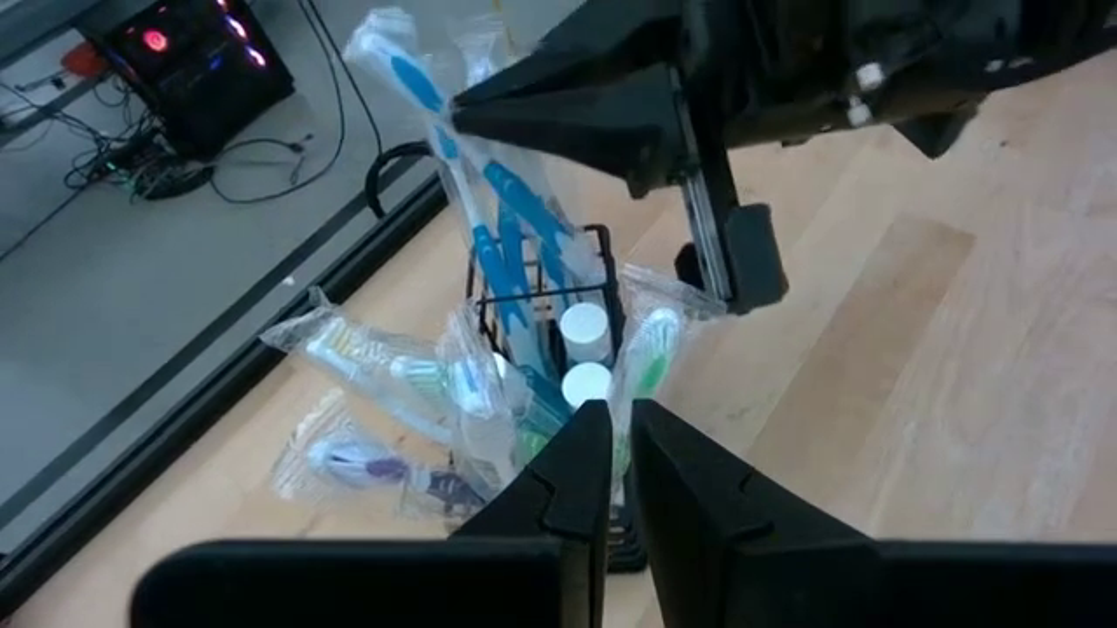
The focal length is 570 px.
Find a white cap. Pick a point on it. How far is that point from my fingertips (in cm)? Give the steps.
Where the fingertips would meet: at (615, 418), depth ≈ 11.0 cm
White cap: at (583, 323), depth ≈ 25.8 cm
Ahead = object depth − fingertip depth = 25.8 − 11.0 = 14.8 cm
Right of the fingertips ≈ -0.1 cm
Down from the fingertips ≈ -1.7 cm
Total distance = √(ahead² + right² + down²) = √(14.8² + (-0.1)² + (-1.7)²) = 14.9 cm
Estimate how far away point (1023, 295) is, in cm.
33.5
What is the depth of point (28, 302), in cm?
185.1
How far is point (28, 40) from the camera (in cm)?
180.1
